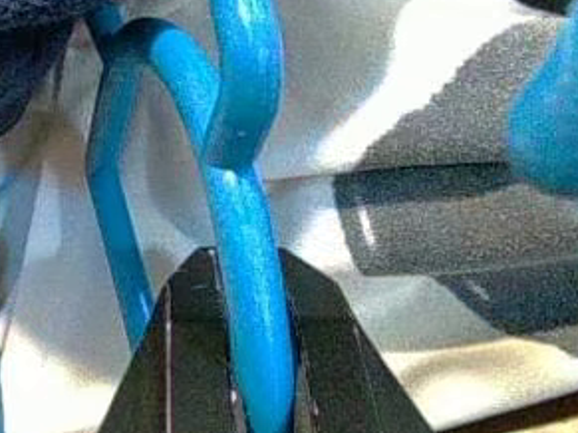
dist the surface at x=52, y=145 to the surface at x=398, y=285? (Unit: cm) Around 7.9 centimeters
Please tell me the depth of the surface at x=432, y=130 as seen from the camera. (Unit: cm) Around 13.5 centimeters
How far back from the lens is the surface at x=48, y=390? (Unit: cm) Around 15.0 centimeters
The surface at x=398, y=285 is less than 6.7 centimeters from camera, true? Nope
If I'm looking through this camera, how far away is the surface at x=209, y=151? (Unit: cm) Around 8.3 centimeters
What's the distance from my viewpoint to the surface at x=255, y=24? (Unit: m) Around 0.075 meters
